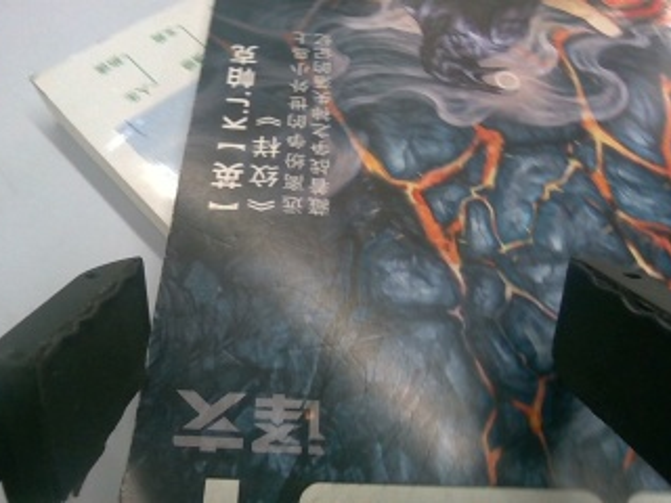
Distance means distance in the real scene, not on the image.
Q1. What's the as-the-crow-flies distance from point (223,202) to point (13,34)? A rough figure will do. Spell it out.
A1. One hundred twenty-five millimetres.

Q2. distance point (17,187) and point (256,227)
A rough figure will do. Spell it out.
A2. Eighty-four millimetres.

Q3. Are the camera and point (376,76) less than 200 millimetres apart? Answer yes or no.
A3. Yes.

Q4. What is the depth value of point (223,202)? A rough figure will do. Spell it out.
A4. Ninety-seven millimetres.

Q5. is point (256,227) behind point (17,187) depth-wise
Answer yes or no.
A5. No.

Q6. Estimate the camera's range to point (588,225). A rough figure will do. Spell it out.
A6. One hundred two millimetres.

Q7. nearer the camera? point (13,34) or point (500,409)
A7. Point (500,409).

